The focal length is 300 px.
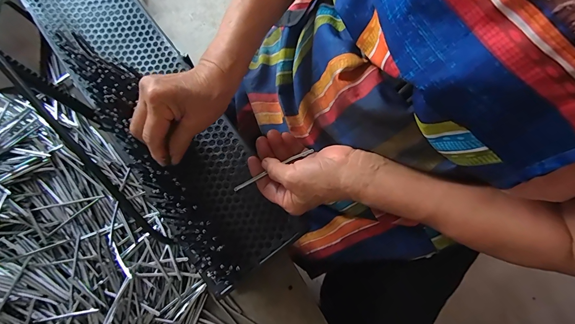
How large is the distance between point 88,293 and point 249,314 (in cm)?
23.3

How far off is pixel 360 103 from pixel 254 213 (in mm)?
196

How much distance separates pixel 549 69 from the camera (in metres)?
0.153

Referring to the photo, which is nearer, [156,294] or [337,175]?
[337,175]

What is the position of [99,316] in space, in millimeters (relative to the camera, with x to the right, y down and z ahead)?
(-264, 217, 426)

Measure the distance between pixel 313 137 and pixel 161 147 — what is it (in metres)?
0.212

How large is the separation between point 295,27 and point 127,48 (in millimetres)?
251

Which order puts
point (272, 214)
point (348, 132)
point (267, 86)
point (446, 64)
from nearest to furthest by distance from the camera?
1. point (446, 64)
2. point (348, 132)
3. point (272, 214)
4. point (267, 86)

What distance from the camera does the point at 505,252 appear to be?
0.917ft

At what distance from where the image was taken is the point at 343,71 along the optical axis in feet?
0.967

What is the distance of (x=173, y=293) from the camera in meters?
0.433

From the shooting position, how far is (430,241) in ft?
1.364

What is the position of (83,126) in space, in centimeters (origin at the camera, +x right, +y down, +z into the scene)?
(-33.2, -5.7, 49.4)

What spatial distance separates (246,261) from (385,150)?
0.216 m

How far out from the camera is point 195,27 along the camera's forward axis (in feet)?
3.758

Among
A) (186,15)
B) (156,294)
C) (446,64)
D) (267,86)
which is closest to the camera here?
(446,64)

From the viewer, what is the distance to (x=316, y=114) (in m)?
0.371

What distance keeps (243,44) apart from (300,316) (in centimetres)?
36.6

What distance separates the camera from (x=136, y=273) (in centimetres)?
42.9

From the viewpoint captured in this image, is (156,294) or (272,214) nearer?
(272,214)

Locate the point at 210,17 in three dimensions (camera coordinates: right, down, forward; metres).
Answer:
(-0.288, -0.537, 1.131)

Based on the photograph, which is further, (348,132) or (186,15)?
(186,15)

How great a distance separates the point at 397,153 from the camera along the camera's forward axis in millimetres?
304
